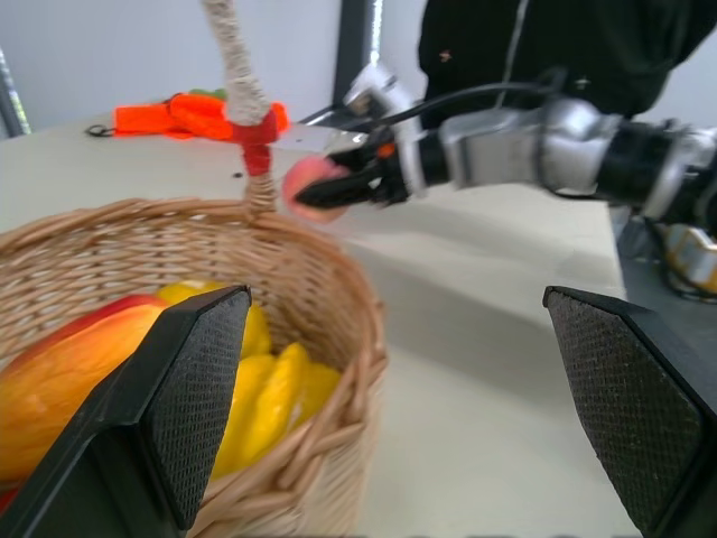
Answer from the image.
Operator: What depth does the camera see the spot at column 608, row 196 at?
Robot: 0.316 m.
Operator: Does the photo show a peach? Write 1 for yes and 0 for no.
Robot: 1
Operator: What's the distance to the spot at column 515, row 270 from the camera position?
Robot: 0.401 m.
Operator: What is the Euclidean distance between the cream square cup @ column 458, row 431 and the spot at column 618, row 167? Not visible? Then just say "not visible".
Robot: not visible
